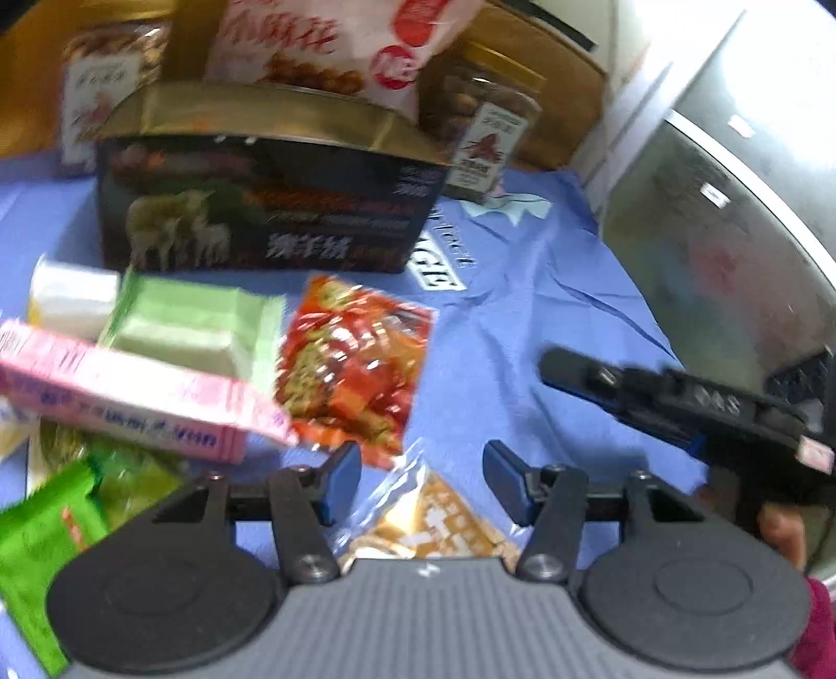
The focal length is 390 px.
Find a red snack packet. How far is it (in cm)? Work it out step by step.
Location: (355, 365)
Edge pixels: (280, 347), (414, 392)
Span in the image = sqrt((414 - 280)^2 + (392 - 347)^2) = 141 px
Physical span: about 6.7 cm
Depth = focal length * physical span / span in the image = 390 * 6.7 / 141 = 18.5 cm
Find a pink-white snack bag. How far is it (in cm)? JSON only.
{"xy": [334, 47], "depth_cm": 23.2}
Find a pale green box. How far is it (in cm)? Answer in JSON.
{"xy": [193, 324], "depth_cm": 14.1}
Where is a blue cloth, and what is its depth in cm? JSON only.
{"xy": [522, 340], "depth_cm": 25.2}
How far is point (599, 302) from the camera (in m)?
0.363
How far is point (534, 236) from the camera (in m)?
0.359
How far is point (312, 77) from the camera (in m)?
0.246
